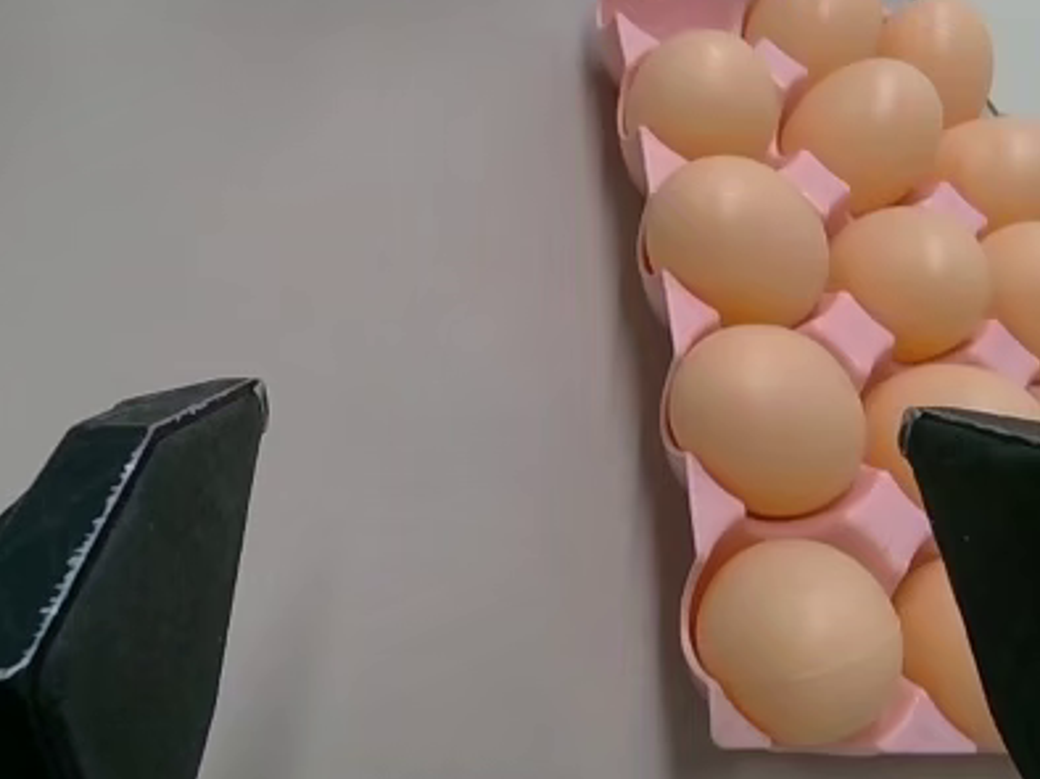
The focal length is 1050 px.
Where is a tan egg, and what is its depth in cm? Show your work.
Position in the image: (869, 122)
Opposite edges: (818, 82), (925, 176)
Size in the image = √((925 - 818)² + (176 - 82)²) = 142 px
Real size ≈ 3.9 cm
Distance from the camera = focal length · real size / size in the image = 1050 · 3.9 / 142 = 28.8 cm
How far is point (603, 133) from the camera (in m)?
0.311
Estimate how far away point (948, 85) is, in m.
0.321
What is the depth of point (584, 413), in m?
0.253
